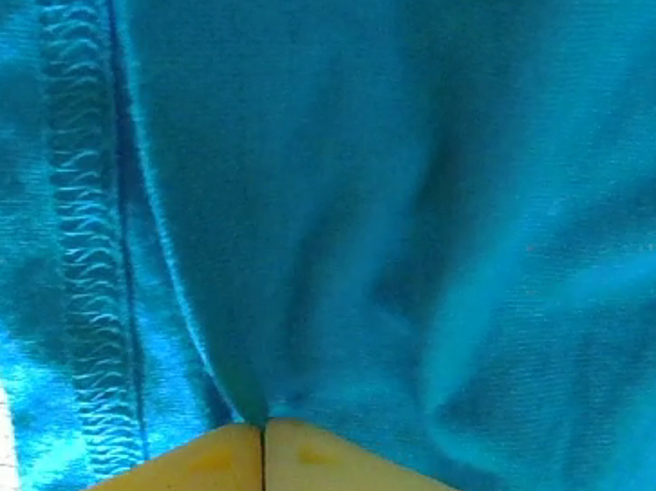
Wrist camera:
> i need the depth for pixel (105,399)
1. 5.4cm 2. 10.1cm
2
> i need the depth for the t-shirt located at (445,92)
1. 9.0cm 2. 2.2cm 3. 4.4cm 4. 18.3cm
1
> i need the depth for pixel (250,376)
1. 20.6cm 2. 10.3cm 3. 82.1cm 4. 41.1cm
2
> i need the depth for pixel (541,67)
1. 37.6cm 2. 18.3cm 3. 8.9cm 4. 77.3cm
3
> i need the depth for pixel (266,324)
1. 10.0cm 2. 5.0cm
1
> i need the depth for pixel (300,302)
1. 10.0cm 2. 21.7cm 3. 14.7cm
1
